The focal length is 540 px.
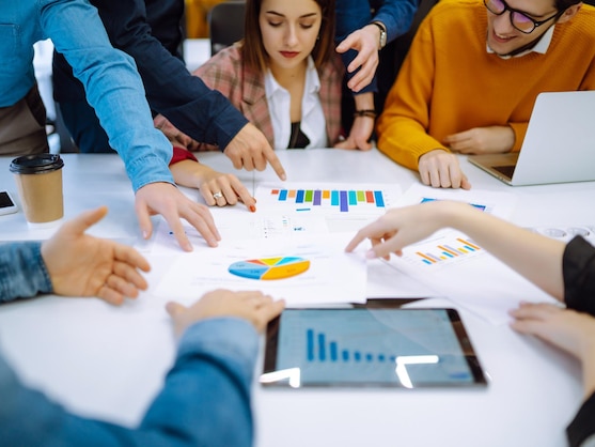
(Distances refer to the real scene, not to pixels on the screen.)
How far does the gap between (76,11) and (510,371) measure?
3.44 ft

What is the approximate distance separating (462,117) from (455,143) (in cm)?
14

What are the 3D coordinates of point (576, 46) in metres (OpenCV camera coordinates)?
(0.78, -0.49, 1.51)

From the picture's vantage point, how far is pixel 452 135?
1.59 metres

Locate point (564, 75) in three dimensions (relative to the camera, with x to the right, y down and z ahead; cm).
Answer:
(76, -42, 155)

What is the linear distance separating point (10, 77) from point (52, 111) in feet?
6.24

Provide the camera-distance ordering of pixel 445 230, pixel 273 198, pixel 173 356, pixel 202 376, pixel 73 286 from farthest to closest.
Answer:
pixel 273 198, pixel 445 230, pixel 73 286, pixel 173 356, pixel 202 376

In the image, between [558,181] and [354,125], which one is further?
[354,125]

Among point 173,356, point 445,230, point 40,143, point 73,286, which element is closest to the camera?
point 173,356

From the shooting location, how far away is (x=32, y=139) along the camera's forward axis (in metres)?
1.49

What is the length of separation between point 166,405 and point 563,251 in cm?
55

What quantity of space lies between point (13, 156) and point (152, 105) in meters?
0.43

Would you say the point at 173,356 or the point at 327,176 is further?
the point at 327,176

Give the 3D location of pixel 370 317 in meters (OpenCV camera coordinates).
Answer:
(0.10, 0.13, 0.75)

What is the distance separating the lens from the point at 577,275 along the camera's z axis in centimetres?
71

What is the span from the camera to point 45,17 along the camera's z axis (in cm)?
113

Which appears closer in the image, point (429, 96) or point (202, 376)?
point (202, 376)

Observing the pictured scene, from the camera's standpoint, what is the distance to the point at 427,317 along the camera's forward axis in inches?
29.6

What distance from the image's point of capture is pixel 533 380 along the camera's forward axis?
64 cm

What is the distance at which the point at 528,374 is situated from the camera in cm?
65

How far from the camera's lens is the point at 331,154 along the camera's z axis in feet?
5.09

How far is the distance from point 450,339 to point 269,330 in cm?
24

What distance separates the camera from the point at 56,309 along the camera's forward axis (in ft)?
2.50
